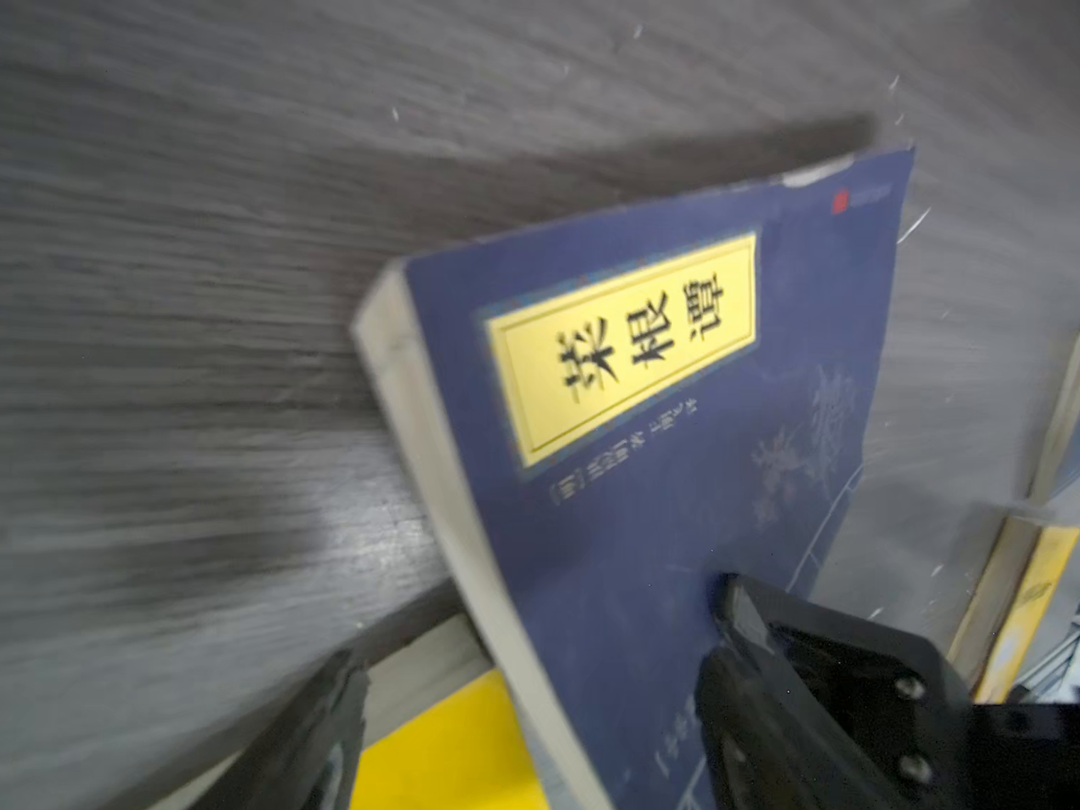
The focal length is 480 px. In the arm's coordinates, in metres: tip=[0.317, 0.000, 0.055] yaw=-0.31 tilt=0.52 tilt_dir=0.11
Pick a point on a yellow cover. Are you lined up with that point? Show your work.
Yellow cover: at (448, 791)
Where the gripper would land: (508, 655)
Offset right in the image ≈ -0.009 m
Offset up in the image ≈ -0.054 m
Image right, in the arm's axes = (cos(yaw), sin(yaw)) = (cos(-0.31), sin(-0.31)) = (0.952, -0.305)
Image up, in the arm's axes = (-sin(yaw), cos(yaw)) = (0.305, 0.952)
Move = offset right × image right + offset up × image up = -0.009 × (0.952, -0.305) + (-0.054) × (0.305, 0.952) = (-0.025, -0.049) m
Target = tip + move = (0.317, 0.000) + (-0.025, -0.049) = (0.292, -0.049) m
Length of the move = √((-0.025)² + (-0.049)²) = 0.055 m
Lined up (within 0.02 m)? 0.055 ≥ 0.02, so no
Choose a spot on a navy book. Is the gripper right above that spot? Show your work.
Navy book: at (623, 368)
Where the gripper would land: (508, 655)
Offset right in the image ≈ 0.037 m
Offset up in the image ≈ 0.053 m
Image right, in the arm's axes = (cos(yaw), sin(yaw)) = (cos(-0.31), sin(-0.31)) = (0.952, -0.305)
Image up, in the arm's axes = (-sin(yaw), cos(yaw)) = (0.305, 0.952)
Move = offset right × image right + offset up × image up = 0.037 × (0.952, -0.305) + 0.053 × (0.305, 0.952) = (0.051, 0.039) m
Target = tip + move = (0.317, 0.000) + (0.051, 0.039) = (0.368, 0.039) m
Length of the move = √(0.051² + 0.039²) = 0.064 m
Lined up (within 0.02 m)? 0.064 ≥ 0.02, so no
